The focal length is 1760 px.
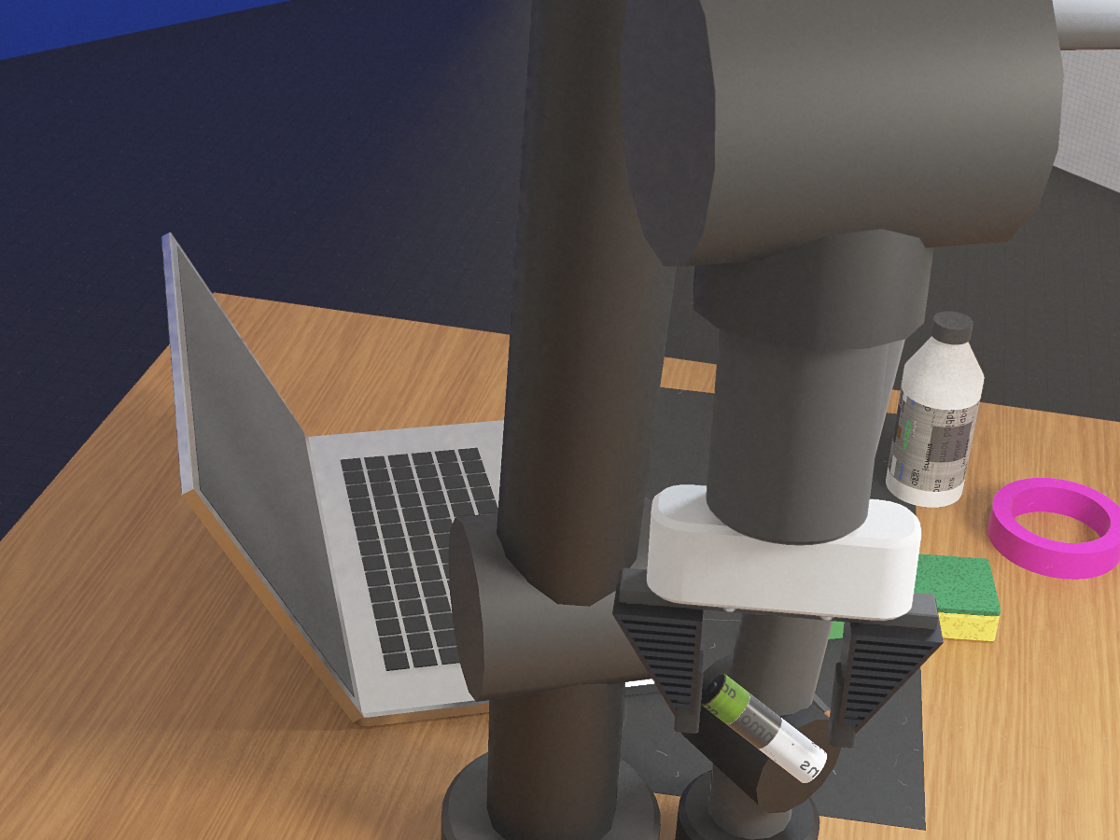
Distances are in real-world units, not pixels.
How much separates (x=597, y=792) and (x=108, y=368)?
2.269 meters

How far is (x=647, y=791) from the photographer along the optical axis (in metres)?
1.064

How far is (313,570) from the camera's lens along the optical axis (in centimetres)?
121.1

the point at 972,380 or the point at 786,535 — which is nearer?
the point at 786,535

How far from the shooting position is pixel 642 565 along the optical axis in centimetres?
92.7

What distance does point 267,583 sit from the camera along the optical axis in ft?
3.545

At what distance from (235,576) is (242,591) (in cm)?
1.9

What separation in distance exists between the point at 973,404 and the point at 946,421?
24mm

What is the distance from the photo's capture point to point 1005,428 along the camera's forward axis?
1507 millimetres

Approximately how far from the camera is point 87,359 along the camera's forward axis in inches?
122.81

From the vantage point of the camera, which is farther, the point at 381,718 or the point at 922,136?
the point at 381,718

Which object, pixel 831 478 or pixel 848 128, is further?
pixel 831 478

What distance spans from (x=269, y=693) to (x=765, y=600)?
2.102ft

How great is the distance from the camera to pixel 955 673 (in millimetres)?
1226

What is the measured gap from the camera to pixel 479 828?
3.386ft

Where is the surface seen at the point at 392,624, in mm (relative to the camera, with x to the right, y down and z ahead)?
(-117, 143, 1225)

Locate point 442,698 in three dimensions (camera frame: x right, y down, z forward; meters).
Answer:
(-0.077, 0.184, 1.163)
